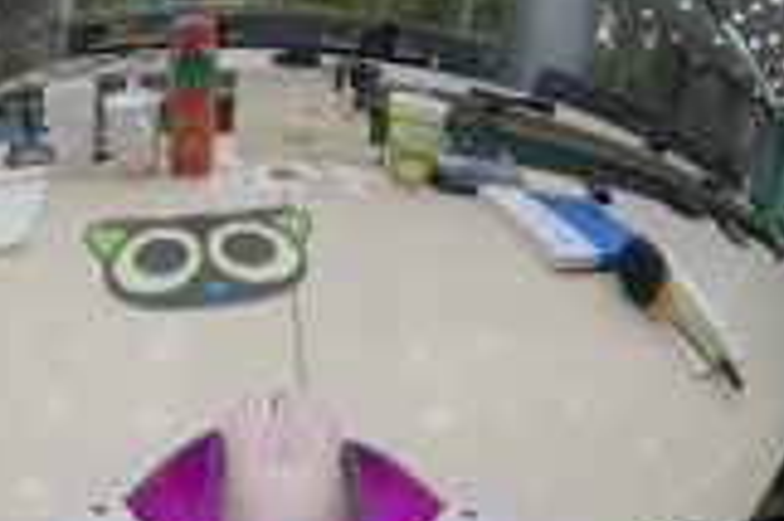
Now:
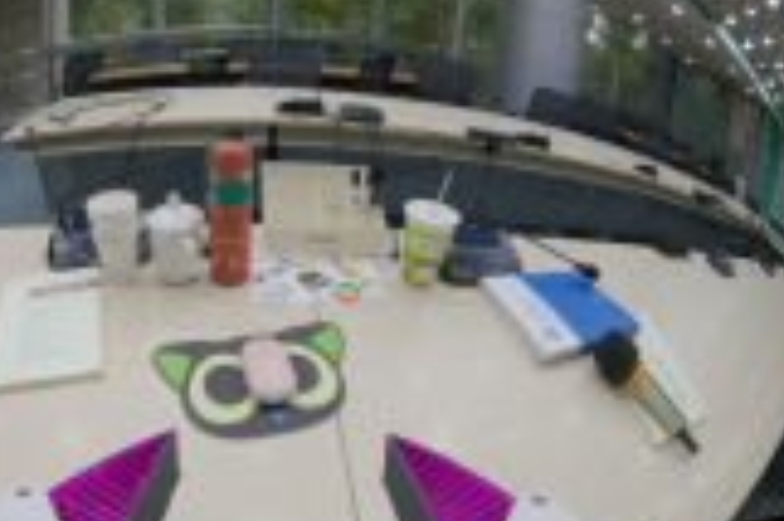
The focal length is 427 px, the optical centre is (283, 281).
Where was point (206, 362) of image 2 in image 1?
[143, 236]
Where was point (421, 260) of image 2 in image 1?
[407, 151]
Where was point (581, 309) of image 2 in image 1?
[595, 225]
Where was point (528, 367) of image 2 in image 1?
[535, 271]
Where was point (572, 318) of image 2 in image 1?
[585, 231]
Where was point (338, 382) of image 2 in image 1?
[299, 259]
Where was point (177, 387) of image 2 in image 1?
[103, 257]
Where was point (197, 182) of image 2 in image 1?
hidden
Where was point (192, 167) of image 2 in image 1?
hidden
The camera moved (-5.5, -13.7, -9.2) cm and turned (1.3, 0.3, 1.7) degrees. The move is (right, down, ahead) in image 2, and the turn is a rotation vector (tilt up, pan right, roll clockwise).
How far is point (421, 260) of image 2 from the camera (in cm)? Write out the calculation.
In image 1: (407, 151)
Lens distortion: too large to triangulate
Depth by eye ≈ 65.4 cm
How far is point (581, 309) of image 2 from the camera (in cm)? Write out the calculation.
In image 1: (595, 225)
Lens distortion: too large to triangulate
Depth by eye ≈ 62.3 cm
